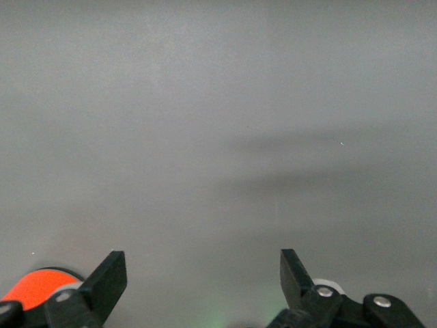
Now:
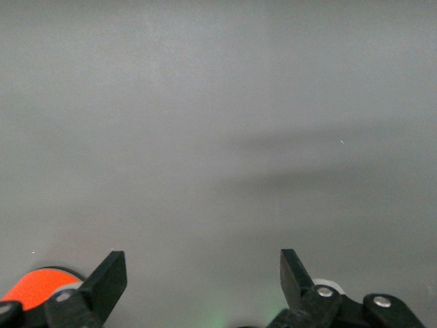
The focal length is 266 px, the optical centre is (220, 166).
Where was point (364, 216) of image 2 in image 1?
[363, 217]
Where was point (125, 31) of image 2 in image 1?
[126, 32]
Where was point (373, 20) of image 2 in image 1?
[373, 23]
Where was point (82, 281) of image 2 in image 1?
[82, 282]
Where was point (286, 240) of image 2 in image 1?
[286, 241]
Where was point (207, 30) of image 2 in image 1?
[207, 32]
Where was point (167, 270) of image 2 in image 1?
[167, 271]
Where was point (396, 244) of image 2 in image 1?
[395, 246]
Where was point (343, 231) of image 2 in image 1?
[342, 233]
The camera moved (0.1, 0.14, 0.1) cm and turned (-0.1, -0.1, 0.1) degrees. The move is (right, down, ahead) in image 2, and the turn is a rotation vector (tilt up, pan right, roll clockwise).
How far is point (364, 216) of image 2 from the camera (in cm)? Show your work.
In image 1: (363, 217)
Lens distortion: small
Without the rotation = (363, 217) rotated by (0.1, 0.1, -0.1) degrees = (364, 216)
Disparity in x = 364 - 364 = 0 px, too small to triangulate
Estimated depth: about 57.4 cm
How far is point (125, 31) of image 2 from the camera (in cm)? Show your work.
In image 1: (126, 32)
Lens distortion: small
Without the rotation = (126, 32) rotated by (0.1, 0.1, -0.1) degrees = (126, 32)
Disparity in x = 126 - 125 = 1 px, too small to triangulate
Estimated depth: about 46.8 cm
